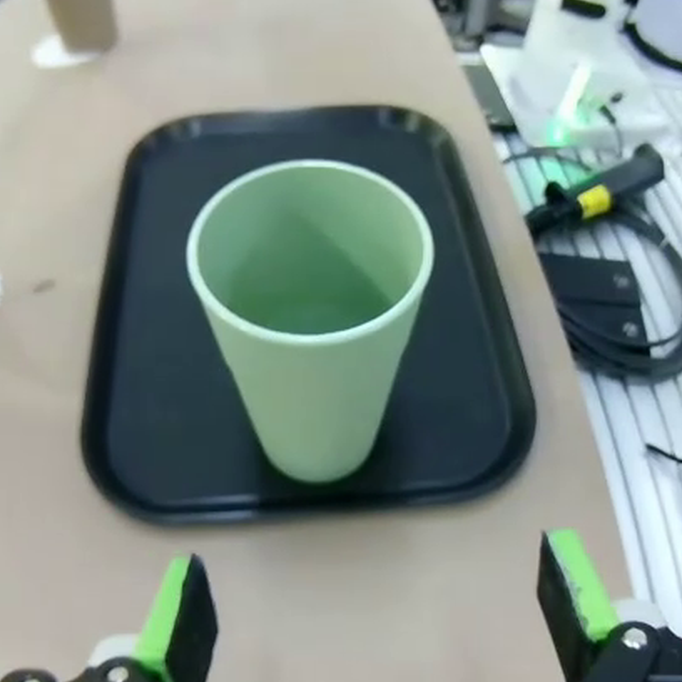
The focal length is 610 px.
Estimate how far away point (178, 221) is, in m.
0.427
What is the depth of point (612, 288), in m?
0.571
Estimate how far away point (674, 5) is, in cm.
163.1
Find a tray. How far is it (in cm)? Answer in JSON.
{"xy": [173, 455], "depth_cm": 33.4}
